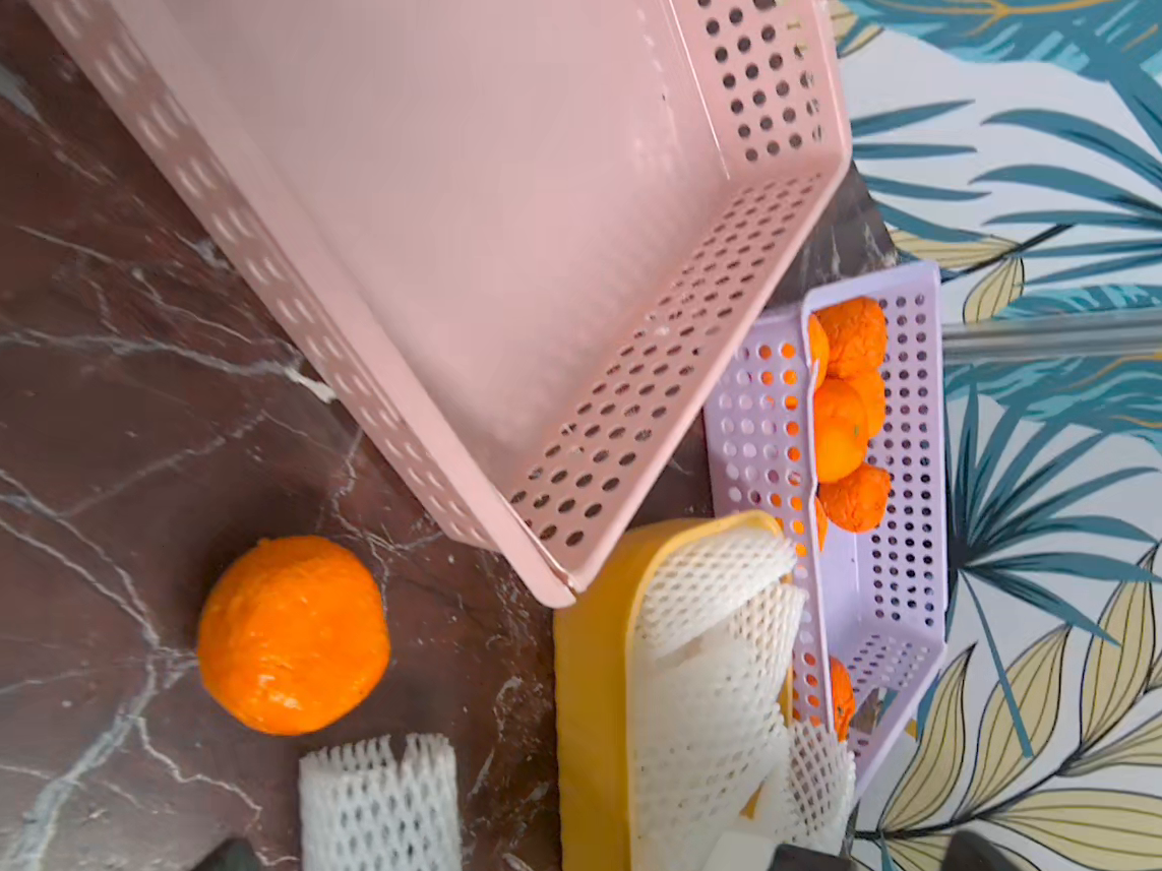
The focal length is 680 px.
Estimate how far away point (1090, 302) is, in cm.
77.0
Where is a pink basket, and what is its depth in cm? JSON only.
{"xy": [469, 94], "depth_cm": 30.8}
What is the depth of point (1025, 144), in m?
0.603
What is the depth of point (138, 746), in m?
0.229
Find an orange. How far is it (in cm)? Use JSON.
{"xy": [292, 644], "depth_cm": 22.3}
